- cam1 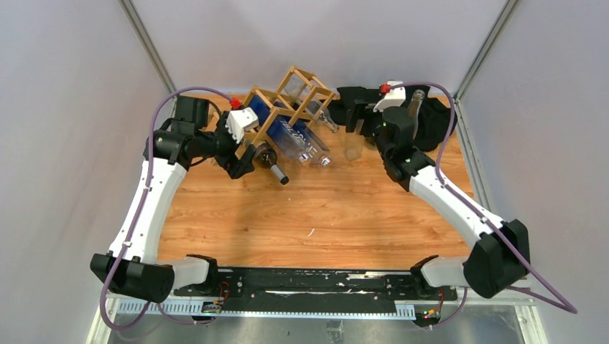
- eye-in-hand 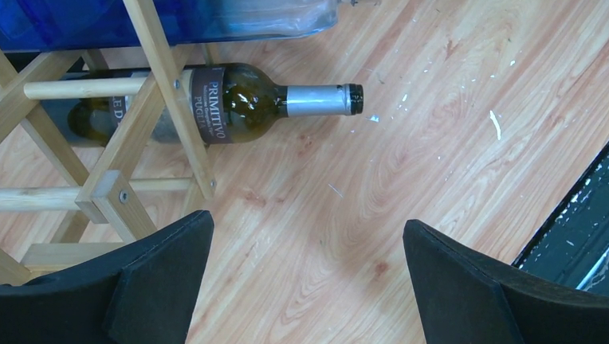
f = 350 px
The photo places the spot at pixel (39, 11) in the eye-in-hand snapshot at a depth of 257 mm.
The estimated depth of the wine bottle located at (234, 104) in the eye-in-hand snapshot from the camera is 298 mm.
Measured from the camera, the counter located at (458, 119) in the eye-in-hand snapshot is 389 mm away.
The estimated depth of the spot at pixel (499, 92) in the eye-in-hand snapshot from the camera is 385 mm.
